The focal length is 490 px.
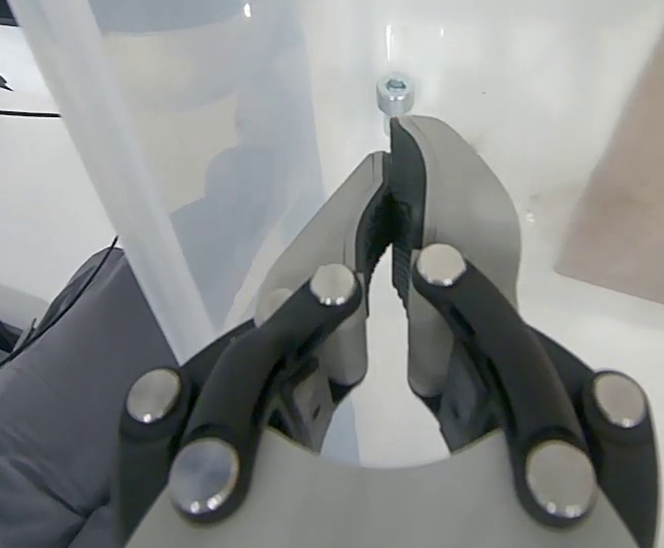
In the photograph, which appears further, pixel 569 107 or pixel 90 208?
pixel 90 208

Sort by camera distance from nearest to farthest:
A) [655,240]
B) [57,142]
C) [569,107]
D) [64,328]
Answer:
[569,107] < [655,240] < [64,328] < [57,142]

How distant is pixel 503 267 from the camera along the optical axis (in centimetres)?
9.4

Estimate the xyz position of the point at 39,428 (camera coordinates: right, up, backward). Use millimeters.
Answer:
(-295, -156, -562)

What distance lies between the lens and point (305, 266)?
0.317ft

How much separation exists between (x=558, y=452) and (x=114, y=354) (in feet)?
2.073

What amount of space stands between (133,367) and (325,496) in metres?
0.614

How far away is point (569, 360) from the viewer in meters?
0.078

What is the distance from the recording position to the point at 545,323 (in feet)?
0.675

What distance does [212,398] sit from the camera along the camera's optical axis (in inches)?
2.96

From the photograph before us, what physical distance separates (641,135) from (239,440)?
13.4cm

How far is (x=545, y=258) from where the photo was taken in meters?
0.179

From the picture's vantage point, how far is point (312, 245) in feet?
0.328

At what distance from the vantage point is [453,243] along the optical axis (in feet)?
0.319

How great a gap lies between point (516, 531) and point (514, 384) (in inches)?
0.72

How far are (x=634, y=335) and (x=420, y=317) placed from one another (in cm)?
14.8

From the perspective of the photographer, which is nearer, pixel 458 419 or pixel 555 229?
pixel 458 419

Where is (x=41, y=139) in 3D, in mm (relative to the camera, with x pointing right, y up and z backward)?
(-835, 381, -1413)

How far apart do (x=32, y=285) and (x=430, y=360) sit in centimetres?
247.0

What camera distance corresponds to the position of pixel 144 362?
25.15 inches

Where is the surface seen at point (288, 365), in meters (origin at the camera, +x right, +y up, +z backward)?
(-0.006, -0.014, -0.082)

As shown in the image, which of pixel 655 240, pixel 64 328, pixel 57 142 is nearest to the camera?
pixel 655 240

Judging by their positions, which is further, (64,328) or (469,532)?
(64,328)
